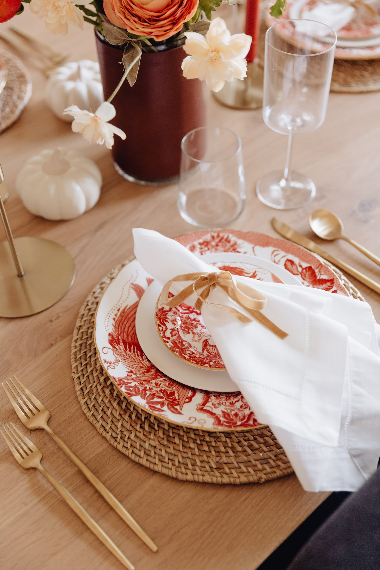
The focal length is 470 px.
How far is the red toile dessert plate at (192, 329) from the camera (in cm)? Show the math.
Edge pixels: (249, 254), (179, 358)
Physical size ~ 17.2 cm
Size in pixels = sqrt((249 - 179)**2 + (358 - 254)**2) = 125 px
Depth = focal length * physical size / size in pixels = 470 * 17.2 / 125 = 64.7 cm
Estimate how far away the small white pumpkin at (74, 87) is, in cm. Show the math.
Edge pixels: (72, 61), (72, 122)
Physical size ~ 12.3 cm
Size in pixels = 122 - 61 = 61 px
Depth = focal length * physical size / size in pixels = 470 * 12.3 / 61 = 94.8 cm
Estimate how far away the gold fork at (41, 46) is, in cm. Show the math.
Edge pixels: (8, 29), (65, 59)
Physical size ~ 16.4 cm
Size in pixels = sqrt((65 - 8)**2 + (59 - 29)**2) = 64 px
Depth = focal length * physical size / size in pixels = 470 * 16.4 / 64 = 120.4 cm
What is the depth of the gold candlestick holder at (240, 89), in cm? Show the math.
Edge pixels: (213, 92), (263, 92)
Physical size ~ 11.5 cm
Size in pixels = 263 - 213 = 50 px
Depth = focal length * physical size / size in pixels = 470 * 11.5 / 50 = 108.1 cm
